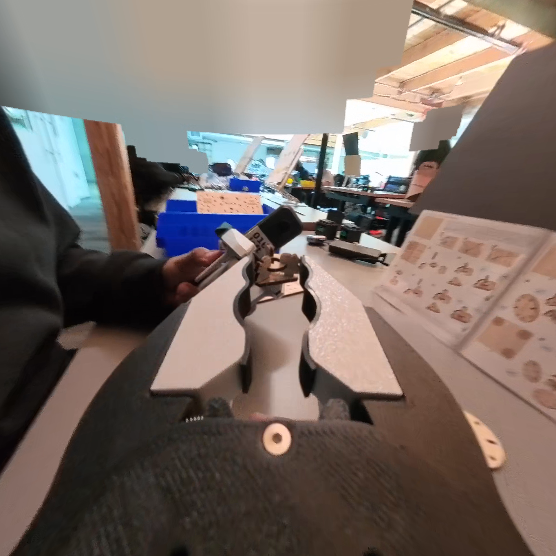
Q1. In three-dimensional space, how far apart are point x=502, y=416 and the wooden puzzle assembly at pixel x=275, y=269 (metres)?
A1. About 0.263 m, straight-line.

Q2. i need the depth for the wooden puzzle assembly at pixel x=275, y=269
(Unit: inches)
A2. About 5.9 in.

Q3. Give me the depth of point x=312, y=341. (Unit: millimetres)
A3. Roughly 77 mm.

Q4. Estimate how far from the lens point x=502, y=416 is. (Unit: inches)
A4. Estimated at 8.7 in.

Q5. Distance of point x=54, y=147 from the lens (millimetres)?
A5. Roughly 3904 mm from the viewpoint.

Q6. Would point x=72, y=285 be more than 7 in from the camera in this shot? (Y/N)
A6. Y.

